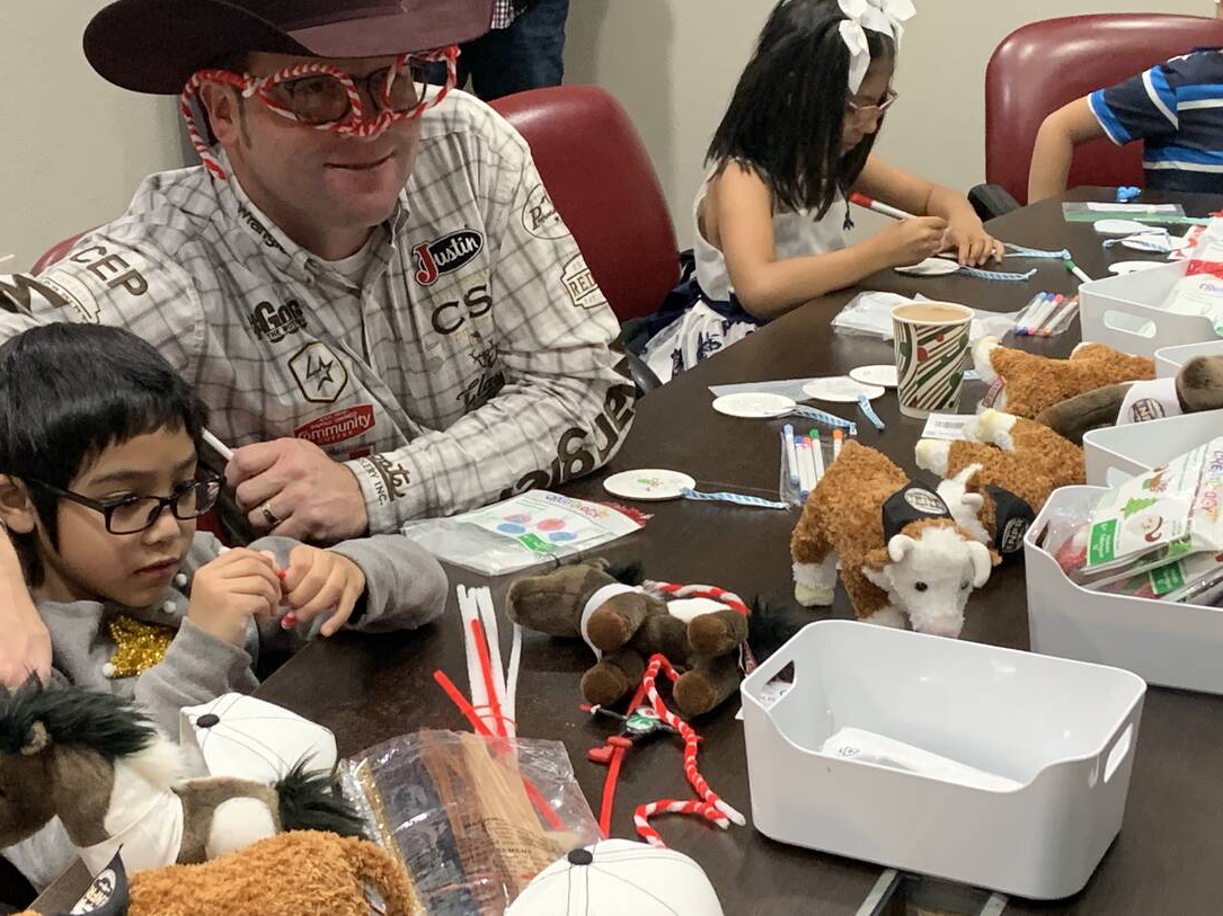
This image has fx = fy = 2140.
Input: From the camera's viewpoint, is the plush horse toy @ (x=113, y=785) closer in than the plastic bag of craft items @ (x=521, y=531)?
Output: Yep
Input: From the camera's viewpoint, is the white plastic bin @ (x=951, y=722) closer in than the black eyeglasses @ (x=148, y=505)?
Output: Yep
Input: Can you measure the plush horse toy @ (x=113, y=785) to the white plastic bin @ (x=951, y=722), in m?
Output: The distance is about 0.472m.
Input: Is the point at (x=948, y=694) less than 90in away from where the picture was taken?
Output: Yep
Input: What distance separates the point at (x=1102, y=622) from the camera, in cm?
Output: About 130.4cm from the camera.
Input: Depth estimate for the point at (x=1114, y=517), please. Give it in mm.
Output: 1324mm.
